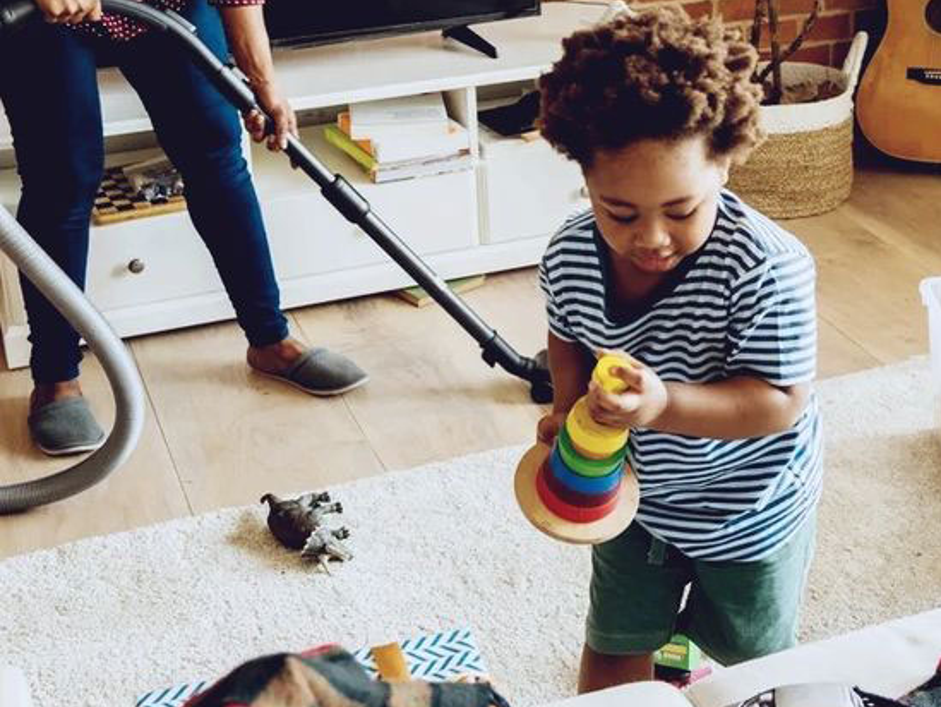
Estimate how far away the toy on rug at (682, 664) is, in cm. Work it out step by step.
Edge pixels: (656, 680), (695, 644)
Actual size ~ 6.8 cm
Apparent size = sqrt((695 - 656)**2 + (680 - 644)**2) = 53 px
Focal length ~ 1540 px
Depth = focal length * actual size / apparent size = 1540 * 6.8 / 53 = 197.6 cm
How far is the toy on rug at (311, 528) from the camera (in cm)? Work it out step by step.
Edge pixels: (267, 529), (350, 529)
Actual size ~ 13.0 cm
Apparent size = 350 - 267 = 83 px
Depth = focal length * actual size / apparent size = 1540 * 13.0 / 83 = 241.2 cm
